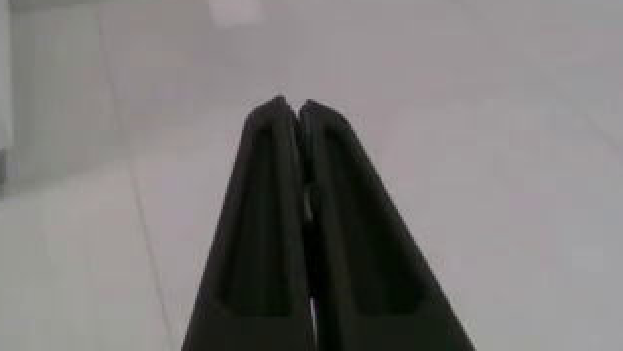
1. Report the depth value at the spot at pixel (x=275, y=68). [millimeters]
It's 1094 mm away.
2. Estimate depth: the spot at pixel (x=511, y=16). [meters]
Its depth is about 1.209 m.
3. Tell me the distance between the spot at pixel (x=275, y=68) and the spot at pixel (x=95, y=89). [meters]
Approximately 0.303 m.
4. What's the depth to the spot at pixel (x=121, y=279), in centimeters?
80.4 cm.
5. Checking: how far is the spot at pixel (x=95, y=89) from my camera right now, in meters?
1.042 m from the camera.
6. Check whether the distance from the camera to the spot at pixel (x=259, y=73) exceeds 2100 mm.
nope
